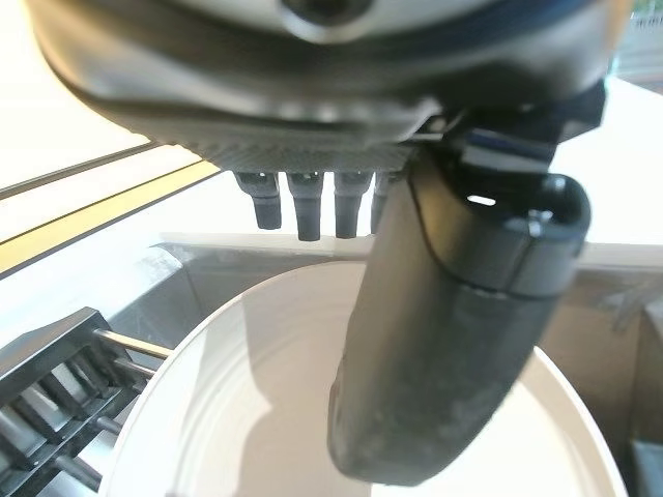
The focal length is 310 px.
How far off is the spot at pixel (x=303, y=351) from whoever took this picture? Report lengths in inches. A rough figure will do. About 7 inches
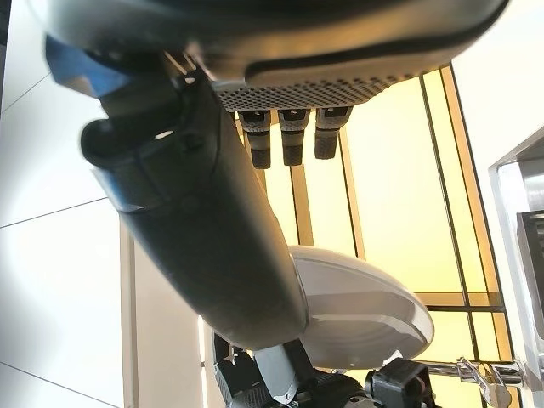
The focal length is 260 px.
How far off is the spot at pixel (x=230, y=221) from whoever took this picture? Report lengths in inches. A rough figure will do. About 3 inches
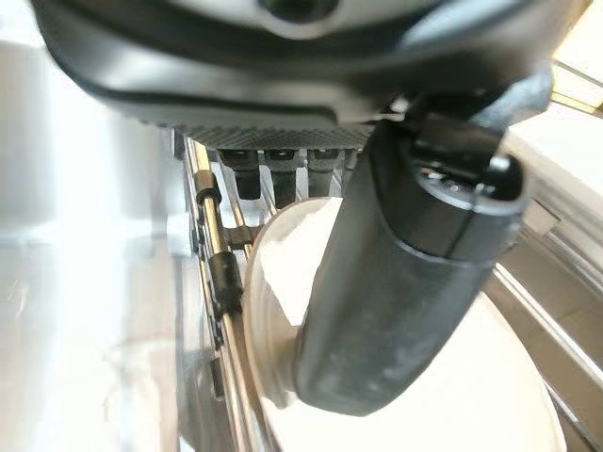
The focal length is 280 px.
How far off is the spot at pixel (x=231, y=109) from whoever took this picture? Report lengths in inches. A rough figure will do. About 2 inches
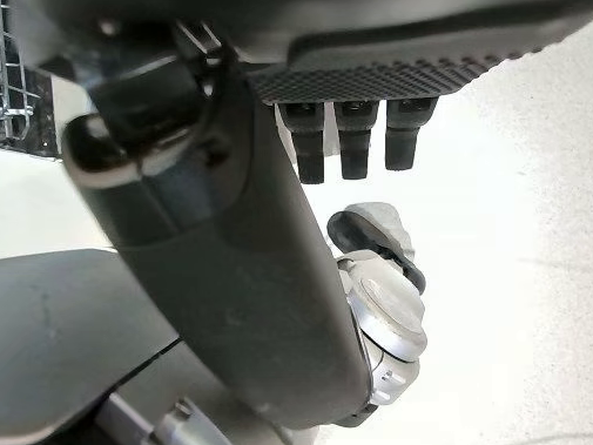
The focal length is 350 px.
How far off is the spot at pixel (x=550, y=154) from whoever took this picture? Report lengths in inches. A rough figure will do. About 20 inches
